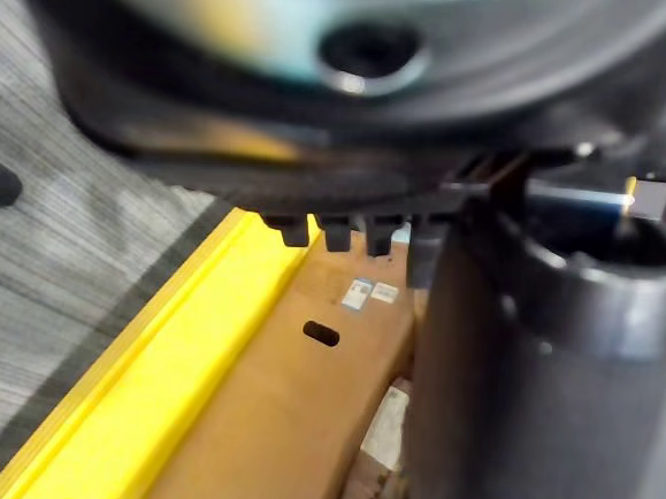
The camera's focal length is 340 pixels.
- Is the distance from the camera to the spot at pixel <204, 181> greater than the distance to the spot at pixel <122, 224>? Answer in JSON.
- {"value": false}
- Is the distance from the camera to the spot at pixel <131, 492> greater than the distance to the spot at pixel <157, 246>? Answer in JSON.
- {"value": false}
- Is the distance from the camera to the spot at pixel <22, 174> greater than the distance to the spot at pixel <456, 497>? Answer in JSON.
- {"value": true}
- the camera and the spot at pixel <151, 253> more than 140 centimeters apart? Answer in JSON.
- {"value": false}
- Give the 3D distance separating the spot at pixel <131, 492> and the spot at pixel <204, 181>. [cm] Answer in JSON.
- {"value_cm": 72.3}
